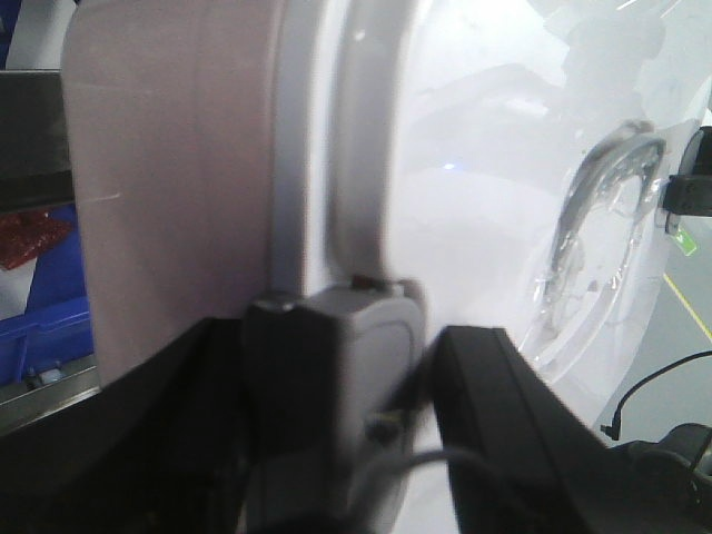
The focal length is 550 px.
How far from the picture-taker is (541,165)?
0.142 metres

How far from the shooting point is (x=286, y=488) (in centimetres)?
9.7

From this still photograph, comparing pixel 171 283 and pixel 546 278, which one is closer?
pixel 171 283

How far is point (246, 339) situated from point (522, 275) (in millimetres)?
95

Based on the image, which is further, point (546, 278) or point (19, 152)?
point (19, 152)

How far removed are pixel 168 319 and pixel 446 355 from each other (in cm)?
5.7

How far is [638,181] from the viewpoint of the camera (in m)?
0.211

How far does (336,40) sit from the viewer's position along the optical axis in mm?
84

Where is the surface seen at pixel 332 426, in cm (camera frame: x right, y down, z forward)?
(-0.2, 3.0, 8.9)

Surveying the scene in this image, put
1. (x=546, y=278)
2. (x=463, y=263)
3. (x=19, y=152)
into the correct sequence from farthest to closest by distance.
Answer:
(x=19, y=152) > (x=546, y=278) > (x=463, y=263)

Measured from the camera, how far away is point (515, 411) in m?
0.081

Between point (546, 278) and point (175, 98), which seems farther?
point (546, 278)

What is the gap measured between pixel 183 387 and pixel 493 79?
0.082 metres

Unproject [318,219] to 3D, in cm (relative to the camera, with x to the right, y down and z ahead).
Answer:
(-0.4, -0.4, 9.3)

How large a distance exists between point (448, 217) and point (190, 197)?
0.051m

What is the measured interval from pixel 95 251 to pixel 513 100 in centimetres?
9.8

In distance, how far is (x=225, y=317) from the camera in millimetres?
105

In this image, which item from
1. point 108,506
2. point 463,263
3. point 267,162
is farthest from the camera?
point 463,263

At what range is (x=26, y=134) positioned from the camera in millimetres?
240

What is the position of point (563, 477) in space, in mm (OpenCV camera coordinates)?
(26, 28, 66)

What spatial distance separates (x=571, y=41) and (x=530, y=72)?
2.0cm

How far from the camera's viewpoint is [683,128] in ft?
0.818

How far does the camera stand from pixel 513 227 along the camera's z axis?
0.142m
